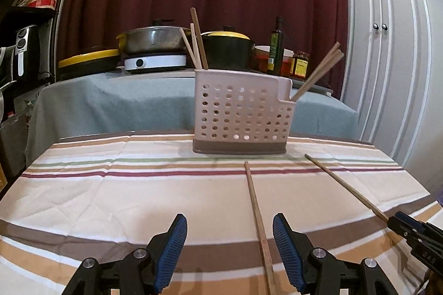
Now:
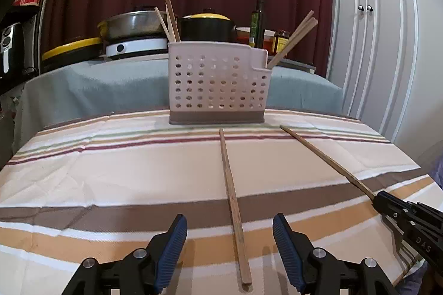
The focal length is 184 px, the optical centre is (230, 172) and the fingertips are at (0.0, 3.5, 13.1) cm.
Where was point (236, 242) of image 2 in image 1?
[268, 283]
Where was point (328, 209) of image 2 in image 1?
[345, 248]
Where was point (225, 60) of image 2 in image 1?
[253, 91]
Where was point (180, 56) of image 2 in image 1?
[207, 85]
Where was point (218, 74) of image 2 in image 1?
[245, 105]
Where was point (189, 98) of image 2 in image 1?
[215, 128]
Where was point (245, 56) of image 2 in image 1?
[272, 88]
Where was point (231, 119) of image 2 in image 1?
[254, 150]
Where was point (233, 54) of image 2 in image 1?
[260, 86]
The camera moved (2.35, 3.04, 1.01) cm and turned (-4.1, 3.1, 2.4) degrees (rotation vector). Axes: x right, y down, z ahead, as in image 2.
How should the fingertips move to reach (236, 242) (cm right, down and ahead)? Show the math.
Match in image 1: (268, 283)
Lens distortion: too large to triangulate
Estimated depth ~ 13.0 cm
Right of the camera ~ 0.5 cm
Down from the camera ~ 5.2 cm
Offset = (right, down, depth) - fingertips = (0.5, 5.2, 13.0) - (0.0, 3.5, 13.1) = (0.5, 1.7, -0.1) cm
Between the fingers? maybe
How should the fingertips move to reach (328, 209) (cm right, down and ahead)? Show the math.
Match in image 1: (345, 248)
Lens distortion: too large to triangulate
Estimated depth ~ 17.0 cm
Right of the camera ~ 10.3 cm
Down from the camera ~ 3.8 cm
Offset = (right, down, depth) - fingertips = (10.3, 3.8, 17.0) - (0.0, 3.5, 13.1) = (10.3, 0.3, 3.9) cm
Between the fingers? no
